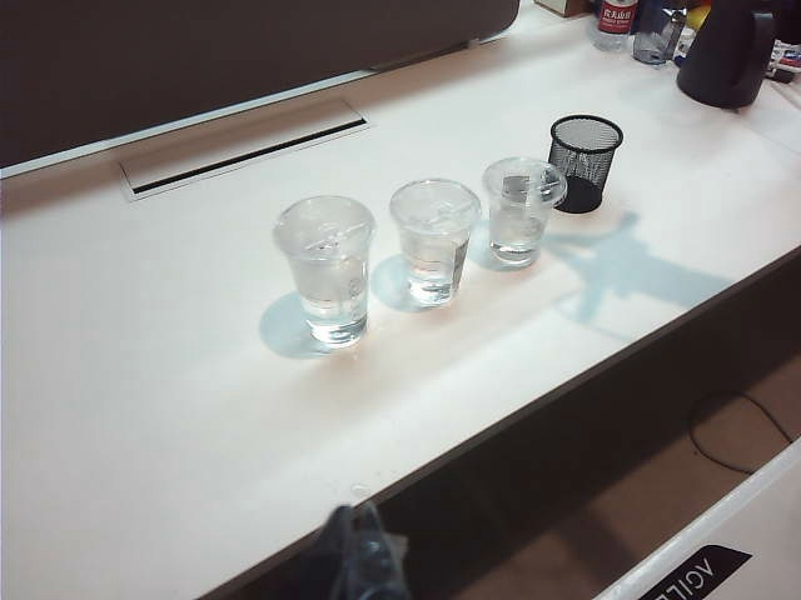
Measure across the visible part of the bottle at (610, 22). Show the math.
Actual size ≈ 6.4 cm
Endpoints: (597, 19), (629, 28)
Apparent size = √((629 - 597)² + (28 - 19)²) = 33 px
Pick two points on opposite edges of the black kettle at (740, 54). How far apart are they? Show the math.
Actual size ≈ 11.9 cm
Endpoints: (696, 38), (766, 64)
Apparent size = √((766 - 696)² + (64 - 38)²) = 75 px
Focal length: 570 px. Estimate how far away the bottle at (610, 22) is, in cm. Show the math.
Depth = focal length · actual size / apparent size = 570 · 6.4 / 33 = 110.5 cm
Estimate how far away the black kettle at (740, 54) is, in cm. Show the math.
Depth = focal length · actual size / apparent size = 570 · 11.9 / 75 = 90.4 cm
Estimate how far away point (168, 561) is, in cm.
47.2
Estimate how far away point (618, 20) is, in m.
1.081
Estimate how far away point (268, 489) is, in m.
0.515
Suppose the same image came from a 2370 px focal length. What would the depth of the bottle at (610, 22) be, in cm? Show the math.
Depth = focal length · actual size / apparent size = 2370 · 6.4 / 33 = 459.6 cm
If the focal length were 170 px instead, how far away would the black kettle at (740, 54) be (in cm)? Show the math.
Depth = focal length · actual size / apparent size = 170 · 11.9 / 75 = 27.0 cm
